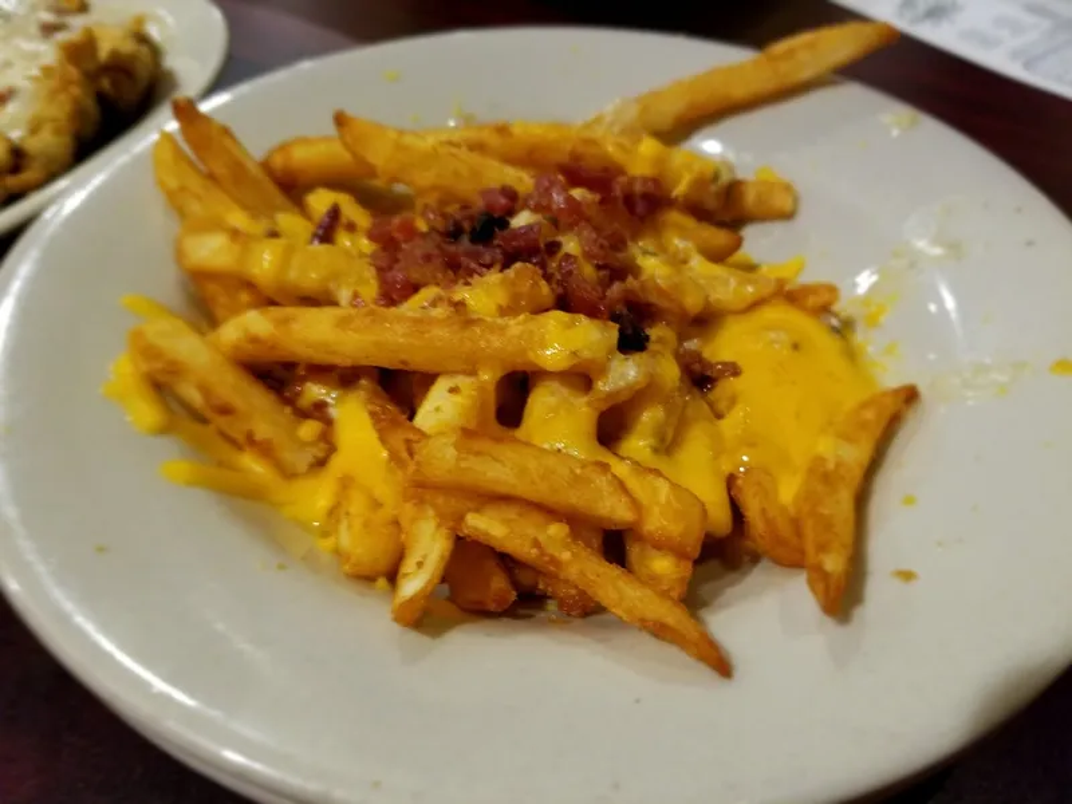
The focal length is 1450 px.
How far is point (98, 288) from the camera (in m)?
0.344
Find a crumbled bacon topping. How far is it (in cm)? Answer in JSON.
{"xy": [529, 243], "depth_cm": 33.1}
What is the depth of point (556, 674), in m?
0.280
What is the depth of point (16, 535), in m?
0.291
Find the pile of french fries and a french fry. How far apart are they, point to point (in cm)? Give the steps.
Pile of french fries: at (480, 358), depth ≈ 30.3 cm
French fry: at (420, 339), depth ≈ 30.3 cm
Difference across the image ≈ 1.3 cm
Depth difference = 30.3 - 30.3 = 0.0 cm
Straight-line distance = √(difference across the image² + depth difference²) = √(1.3² + 0.0²) = 1.3 cm
